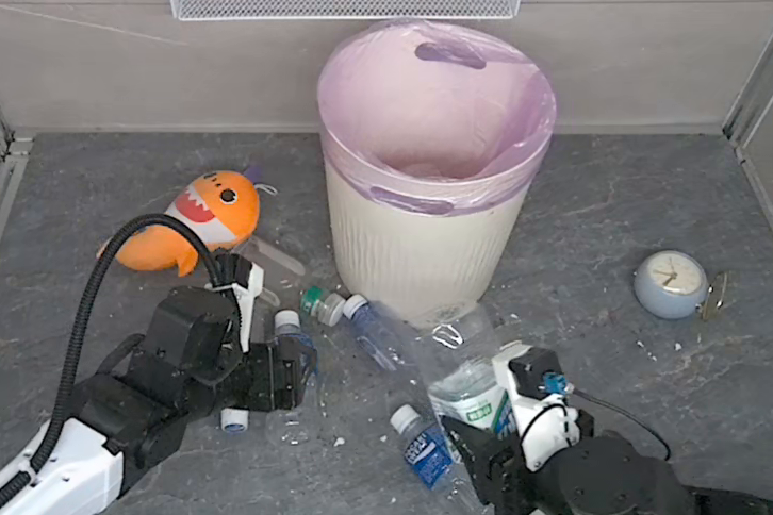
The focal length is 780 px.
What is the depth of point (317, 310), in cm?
97.9
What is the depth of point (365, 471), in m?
0.891
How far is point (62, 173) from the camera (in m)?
1.181
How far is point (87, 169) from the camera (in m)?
1.185
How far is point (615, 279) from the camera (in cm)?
106.1
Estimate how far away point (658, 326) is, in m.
1.014
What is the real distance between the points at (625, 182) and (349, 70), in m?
0.502
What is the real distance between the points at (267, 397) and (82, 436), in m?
0.204
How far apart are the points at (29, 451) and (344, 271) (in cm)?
54.6
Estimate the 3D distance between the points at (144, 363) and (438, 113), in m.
0.532
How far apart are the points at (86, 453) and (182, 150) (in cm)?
71.3
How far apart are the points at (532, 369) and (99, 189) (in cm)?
77.5
